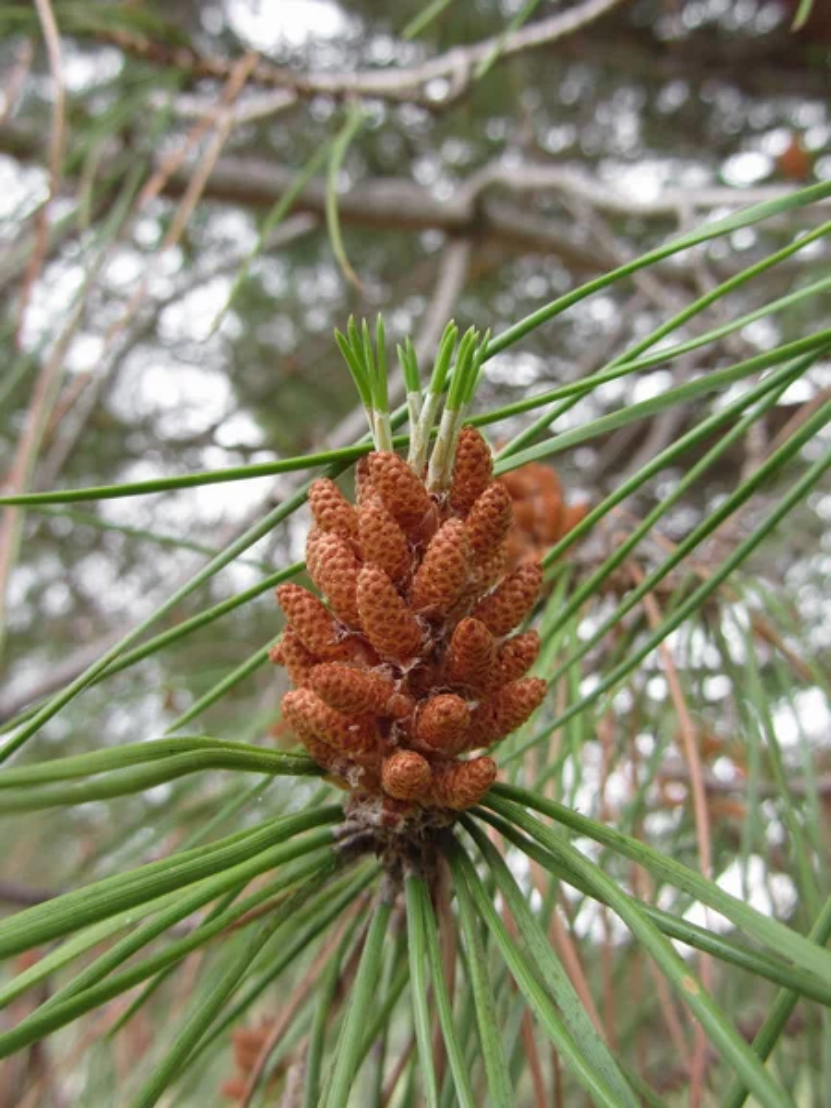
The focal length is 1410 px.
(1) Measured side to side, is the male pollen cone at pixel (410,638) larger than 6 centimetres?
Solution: No.
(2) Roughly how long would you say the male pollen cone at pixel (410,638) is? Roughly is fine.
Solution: 5 centimetres.
